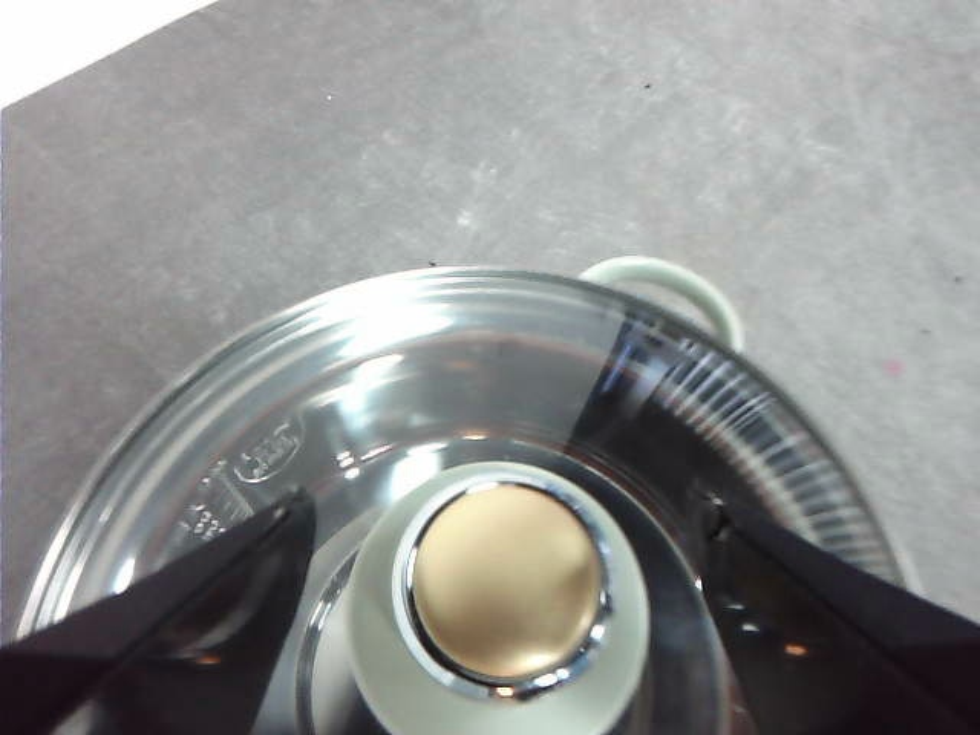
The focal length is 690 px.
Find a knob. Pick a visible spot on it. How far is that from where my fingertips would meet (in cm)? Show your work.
Where the fingertips would meet: pixel (500, 508), depth ≈ 13.3 cm
Knob: pixel (506, 579), depth ≈ 13.9 cm
Forward = object depth - fingertip depth = 13.9 - 13.3 = 0.6 cm
Right of the fingertips ≈ 0.1 cm
Down from the fingertips ≈ 1.5 cm
Distance = √(forward² + right² + down²) = √(0.6² + 0.1² + 1.5²) = 1.6 cm
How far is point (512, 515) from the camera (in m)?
0.14
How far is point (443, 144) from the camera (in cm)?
46.9
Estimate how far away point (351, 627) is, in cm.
14.8
